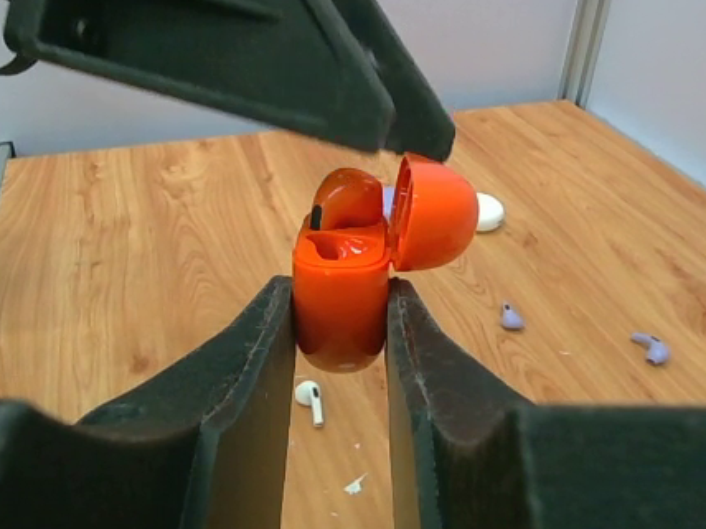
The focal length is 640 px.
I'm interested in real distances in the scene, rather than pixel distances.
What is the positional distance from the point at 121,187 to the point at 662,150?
2.069 ft

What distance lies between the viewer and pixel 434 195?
12.8 centimetres

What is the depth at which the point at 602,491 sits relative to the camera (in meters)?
0.033

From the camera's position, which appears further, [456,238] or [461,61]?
[461,61]

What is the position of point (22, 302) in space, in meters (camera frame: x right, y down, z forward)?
(-0.253, 0.028, 0.500)

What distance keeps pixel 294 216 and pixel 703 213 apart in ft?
1.367

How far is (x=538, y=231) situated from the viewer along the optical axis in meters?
0.603

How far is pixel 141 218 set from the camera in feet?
1.962

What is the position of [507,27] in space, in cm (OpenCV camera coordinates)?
(20.2, -31.1, 81.2)

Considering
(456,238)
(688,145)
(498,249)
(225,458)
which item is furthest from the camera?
(688,145)

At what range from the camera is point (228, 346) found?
10.2 cm

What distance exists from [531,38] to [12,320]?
69.7cm

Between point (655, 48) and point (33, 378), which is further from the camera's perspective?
point (655, 48)

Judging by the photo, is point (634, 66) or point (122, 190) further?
point (634, 66)

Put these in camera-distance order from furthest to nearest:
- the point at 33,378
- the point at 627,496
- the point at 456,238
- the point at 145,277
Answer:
the point at 145,277 → the point at 33,378 → the point at 456,238 → the point at 627,496

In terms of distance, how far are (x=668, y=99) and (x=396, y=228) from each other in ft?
2.431

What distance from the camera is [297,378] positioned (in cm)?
44.8

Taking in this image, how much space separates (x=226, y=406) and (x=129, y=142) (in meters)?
0.733

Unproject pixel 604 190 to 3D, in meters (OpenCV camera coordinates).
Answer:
(0.269, -0.079, 0.674)

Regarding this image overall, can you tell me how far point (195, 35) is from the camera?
0.141 m

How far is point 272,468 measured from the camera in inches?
4.12

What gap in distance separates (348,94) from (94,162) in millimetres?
614

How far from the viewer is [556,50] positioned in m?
0.858
